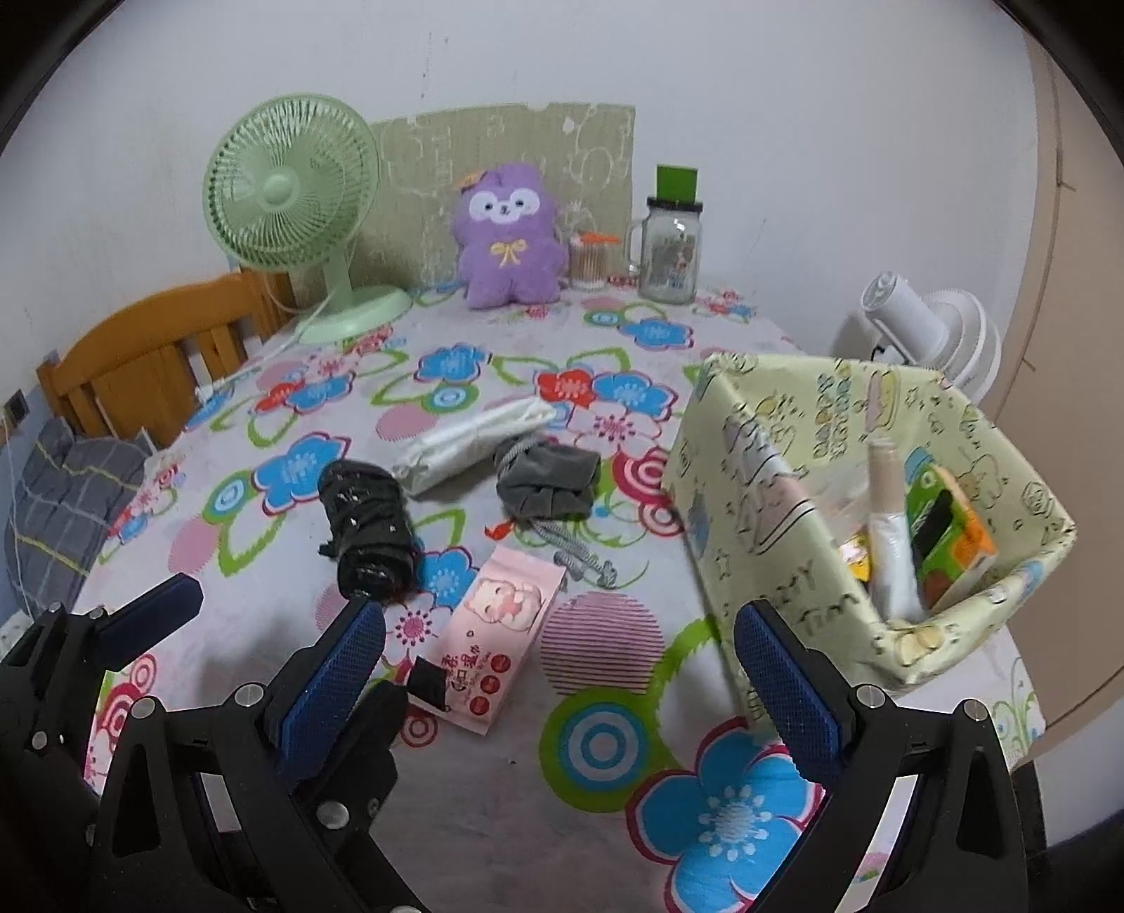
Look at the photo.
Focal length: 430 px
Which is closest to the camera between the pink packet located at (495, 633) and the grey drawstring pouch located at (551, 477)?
Out of the pink packet located at (495, 633) and the grey drawstring pouch located at (551, 477), closest to the camera is the pink packet.
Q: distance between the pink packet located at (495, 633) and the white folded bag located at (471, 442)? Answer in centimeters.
The vector from the pink packet located at (495, 633) to the white folded bag located at (471, 442) has a length of 9.9 centimeters.
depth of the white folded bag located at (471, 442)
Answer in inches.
The white folded bag located at (471, 442) sits 8.9 inches from the camera.
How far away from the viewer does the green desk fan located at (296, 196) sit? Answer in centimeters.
The green desk fan located at (296, 196) appears at a camera distance of 31.1 centimeters.
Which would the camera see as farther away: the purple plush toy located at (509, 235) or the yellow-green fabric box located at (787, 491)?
From the camera's viewpoint, the farther of the purple plush toy located at (509, 235) and the yellow-green fabric box located at (787, 491) is the purple plush toy.
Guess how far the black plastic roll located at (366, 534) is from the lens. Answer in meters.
The distance between the lens and the black plastic roll located at (366, 534) is 0.198 meters.
